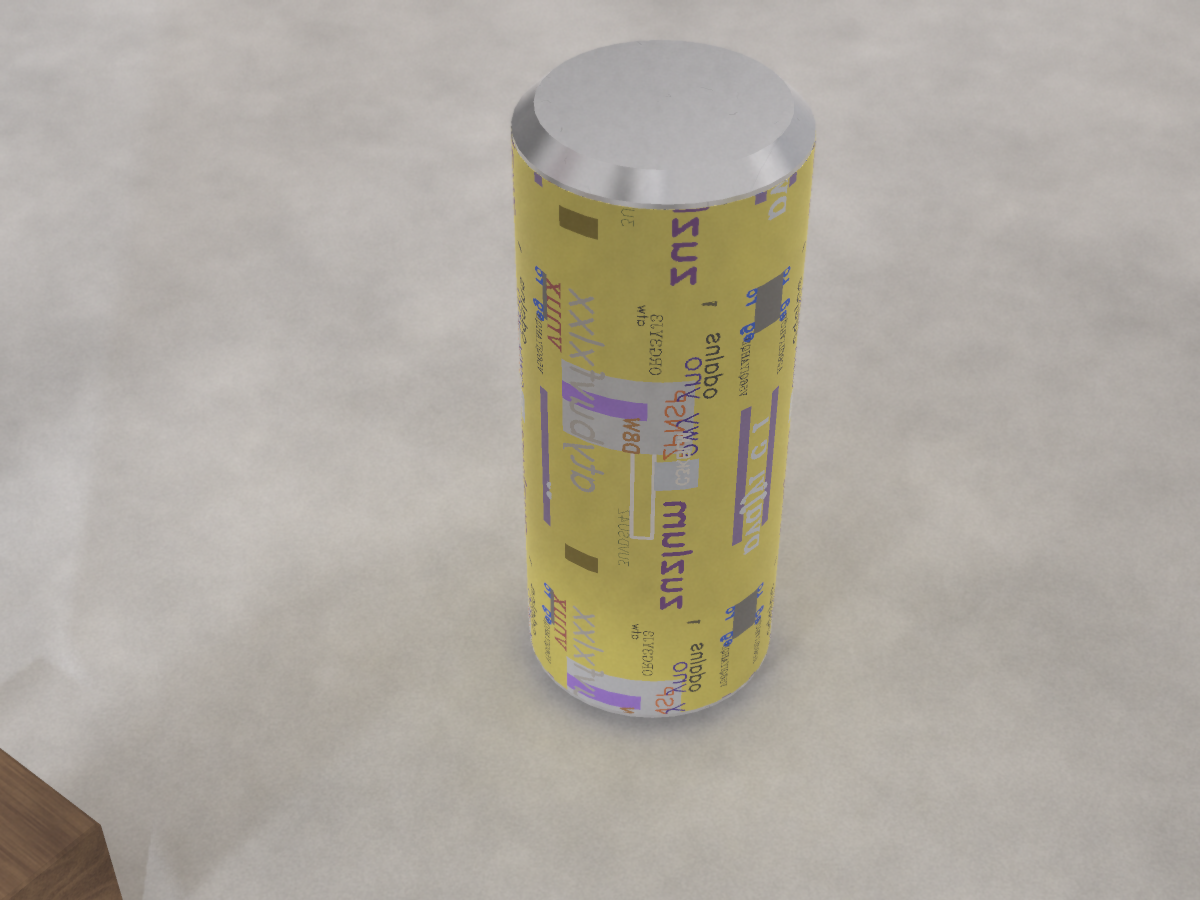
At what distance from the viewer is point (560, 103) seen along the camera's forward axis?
0.30 meters

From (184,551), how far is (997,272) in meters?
0.24

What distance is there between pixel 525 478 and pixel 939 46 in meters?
0.32

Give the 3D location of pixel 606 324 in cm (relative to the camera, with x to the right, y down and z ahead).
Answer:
(0.1, -2.2, 30.6)

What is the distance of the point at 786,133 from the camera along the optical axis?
0.978ft

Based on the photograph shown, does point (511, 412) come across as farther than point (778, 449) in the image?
Yes

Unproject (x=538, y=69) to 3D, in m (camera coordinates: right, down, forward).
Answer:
(-0.021, -0.127, 0.590)

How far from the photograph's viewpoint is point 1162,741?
37.0 cm

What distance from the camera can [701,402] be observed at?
0.32 metres

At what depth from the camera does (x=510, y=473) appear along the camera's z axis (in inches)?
17.12

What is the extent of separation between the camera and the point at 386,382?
462mm

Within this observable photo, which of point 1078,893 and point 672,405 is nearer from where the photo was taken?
point 672,405

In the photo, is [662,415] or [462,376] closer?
[662,415]

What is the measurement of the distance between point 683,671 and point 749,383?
0.237ft

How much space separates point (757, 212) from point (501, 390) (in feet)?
0.57

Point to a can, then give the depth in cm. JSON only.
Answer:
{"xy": [657, 364], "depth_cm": 30.9}

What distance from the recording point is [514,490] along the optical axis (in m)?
0.43

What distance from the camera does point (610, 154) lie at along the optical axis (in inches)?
11.51
